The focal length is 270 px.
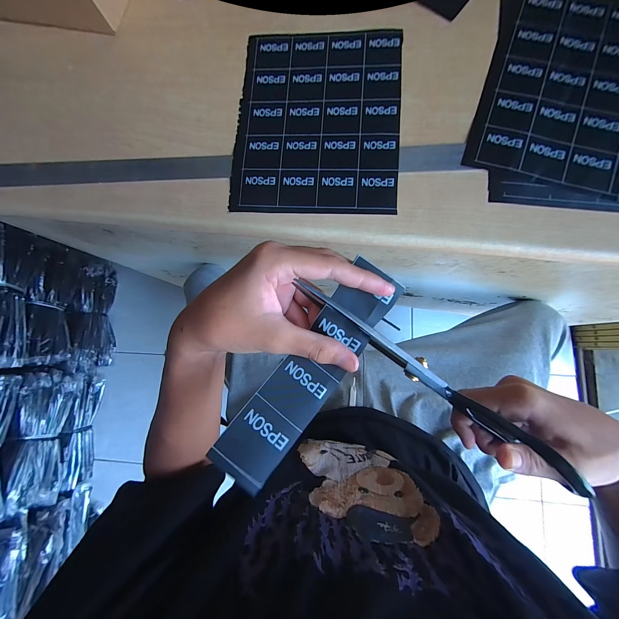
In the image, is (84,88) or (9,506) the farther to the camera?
(9,506)

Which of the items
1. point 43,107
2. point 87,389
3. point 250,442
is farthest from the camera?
point 87,389

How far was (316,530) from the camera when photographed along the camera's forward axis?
0.703ft

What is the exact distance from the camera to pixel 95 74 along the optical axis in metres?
0.32

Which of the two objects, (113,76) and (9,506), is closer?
(113,76)

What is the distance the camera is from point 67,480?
92.2 cm

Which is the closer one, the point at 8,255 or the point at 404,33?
the point at 404,33

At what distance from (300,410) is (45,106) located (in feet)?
1.49

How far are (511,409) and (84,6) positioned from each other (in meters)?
0.58

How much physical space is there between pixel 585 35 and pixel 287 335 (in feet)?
1.39

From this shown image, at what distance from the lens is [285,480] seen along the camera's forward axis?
0.875ft

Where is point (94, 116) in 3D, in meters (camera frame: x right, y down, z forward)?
(-0.247, -0.223, 0.314)

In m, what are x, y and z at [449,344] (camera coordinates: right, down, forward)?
(0.252, 0.063, 0.490)

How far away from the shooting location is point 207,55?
311 mm

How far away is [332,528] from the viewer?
0.22 metres

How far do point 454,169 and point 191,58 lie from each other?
1.046 feet

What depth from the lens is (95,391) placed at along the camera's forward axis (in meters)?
1.02

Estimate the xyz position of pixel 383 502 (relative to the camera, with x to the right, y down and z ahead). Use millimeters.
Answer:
(71, 185, 260)

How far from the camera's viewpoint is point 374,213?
10.69 inches

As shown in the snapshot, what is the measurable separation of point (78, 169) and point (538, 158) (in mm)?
485

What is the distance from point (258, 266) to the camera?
0.17 m

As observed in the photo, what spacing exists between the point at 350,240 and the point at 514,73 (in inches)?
9.29

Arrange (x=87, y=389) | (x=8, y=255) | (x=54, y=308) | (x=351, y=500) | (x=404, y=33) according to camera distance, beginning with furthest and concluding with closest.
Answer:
(x=87, y=389)
(x=54, y=308)
(x=8, y=255)
(x=404, y=33)
(x=351, y=500)
